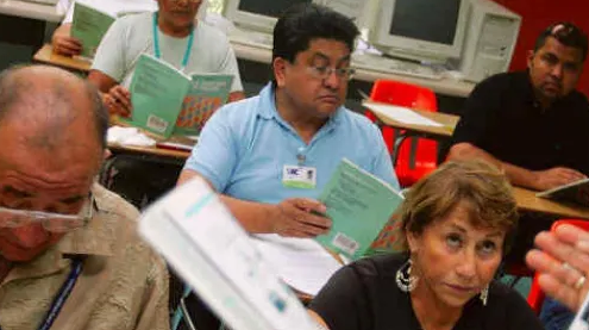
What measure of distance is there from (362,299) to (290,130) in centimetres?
122

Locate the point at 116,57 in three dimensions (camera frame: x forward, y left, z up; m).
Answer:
(4.50, 0.81, 0.48)

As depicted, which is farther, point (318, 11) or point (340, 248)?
point (318, 11)

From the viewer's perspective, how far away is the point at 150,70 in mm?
3792

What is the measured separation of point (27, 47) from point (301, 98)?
3.77 metres

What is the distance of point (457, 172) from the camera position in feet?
7.59

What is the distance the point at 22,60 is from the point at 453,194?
5.01 m

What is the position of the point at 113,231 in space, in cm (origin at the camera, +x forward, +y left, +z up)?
(183, 34, -13)

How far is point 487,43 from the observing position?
6.75m

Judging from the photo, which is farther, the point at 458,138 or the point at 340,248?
the point at 458,138

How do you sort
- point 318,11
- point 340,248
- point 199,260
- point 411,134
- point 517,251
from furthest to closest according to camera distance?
point 411,134 > point 517,251 > point 318,11 > point 340,248 > point 199,260

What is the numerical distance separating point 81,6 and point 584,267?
13.4ft

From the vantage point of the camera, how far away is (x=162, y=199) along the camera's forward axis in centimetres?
76

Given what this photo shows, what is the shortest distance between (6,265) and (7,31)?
5025 mm

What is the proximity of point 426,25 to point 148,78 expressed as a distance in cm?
334

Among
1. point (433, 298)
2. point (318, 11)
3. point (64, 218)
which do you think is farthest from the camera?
point (318, 11)

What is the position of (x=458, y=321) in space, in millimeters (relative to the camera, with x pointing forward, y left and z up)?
(2239, -386, -367)

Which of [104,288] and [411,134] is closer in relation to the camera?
[104,288]

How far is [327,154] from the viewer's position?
334 cm

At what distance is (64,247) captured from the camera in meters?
1.74

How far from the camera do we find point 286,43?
3419mm

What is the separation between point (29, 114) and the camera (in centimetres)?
169

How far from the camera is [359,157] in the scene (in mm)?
3358
